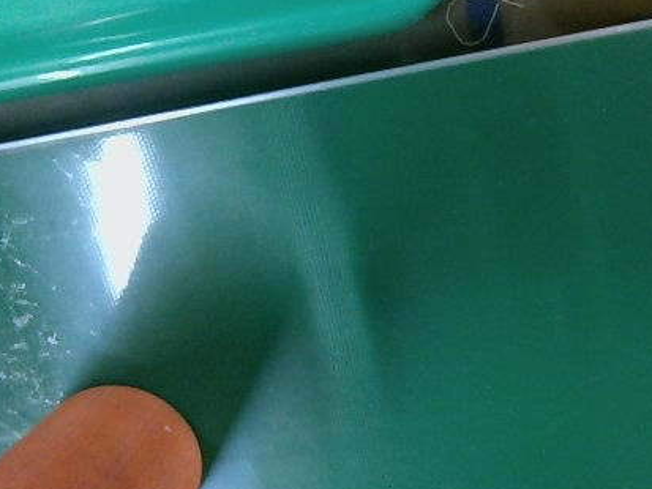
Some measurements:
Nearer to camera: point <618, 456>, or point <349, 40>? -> It's point <618, 456>.
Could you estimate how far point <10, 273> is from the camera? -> Looks like 7.5 in.
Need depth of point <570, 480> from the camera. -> About 7.4 in from the camera.
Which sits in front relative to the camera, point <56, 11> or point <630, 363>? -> It's point <630, 363>.
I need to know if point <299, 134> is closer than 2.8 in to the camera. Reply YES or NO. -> NO
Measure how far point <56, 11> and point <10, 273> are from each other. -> 3.8 in or so.
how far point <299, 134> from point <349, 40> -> Estimated: 2.1 in.
